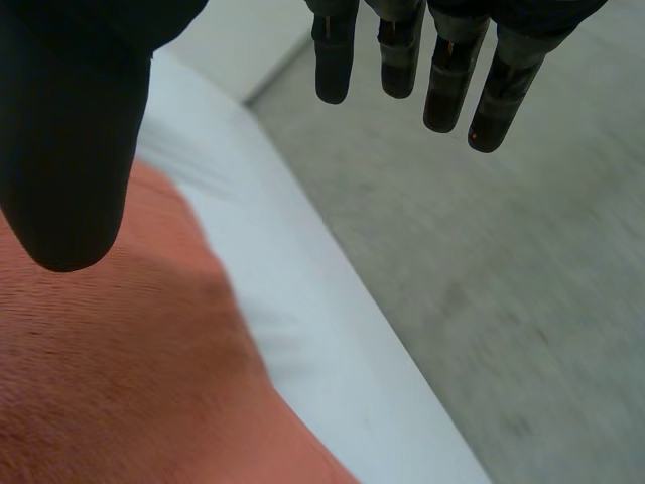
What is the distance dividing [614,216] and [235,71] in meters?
0.697

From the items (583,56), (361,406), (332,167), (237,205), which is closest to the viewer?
(361,406)

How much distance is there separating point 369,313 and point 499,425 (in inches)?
8.82

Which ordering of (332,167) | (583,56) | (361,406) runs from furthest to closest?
(332,167) → (583,56) → (361,406)

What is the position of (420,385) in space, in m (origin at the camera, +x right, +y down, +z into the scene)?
(0.139, 0.201, 0.542)

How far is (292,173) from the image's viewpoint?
0.780m

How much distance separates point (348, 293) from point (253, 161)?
25.9cm

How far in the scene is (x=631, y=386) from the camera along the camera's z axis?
465mm

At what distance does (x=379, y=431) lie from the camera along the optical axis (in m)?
0.360

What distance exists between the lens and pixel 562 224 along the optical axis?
1.754 feet

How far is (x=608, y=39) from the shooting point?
0.552 m

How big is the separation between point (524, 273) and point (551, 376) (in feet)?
0.445

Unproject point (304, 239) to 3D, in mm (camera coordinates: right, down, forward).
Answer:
(-20, 1, 574)

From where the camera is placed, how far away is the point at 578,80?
56.1 centimetres

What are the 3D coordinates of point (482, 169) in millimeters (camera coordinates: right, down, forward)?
(249, -105, 603)

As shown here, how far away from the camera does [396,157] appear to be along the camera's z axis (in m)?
0.678

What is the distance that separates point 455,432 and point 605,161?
0.414 metres

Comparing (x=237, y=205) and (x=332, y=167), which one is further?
(x=332, y=167)

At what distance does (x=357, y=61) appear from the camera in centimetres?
76.2

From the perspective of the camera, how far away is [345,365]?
1.302ft

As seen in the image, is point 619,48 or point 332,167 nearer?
point 619,48

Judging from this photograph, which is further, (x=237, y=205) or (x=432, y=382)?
(x=432, y=382)

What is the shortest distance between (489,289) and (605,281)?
13.8 cm
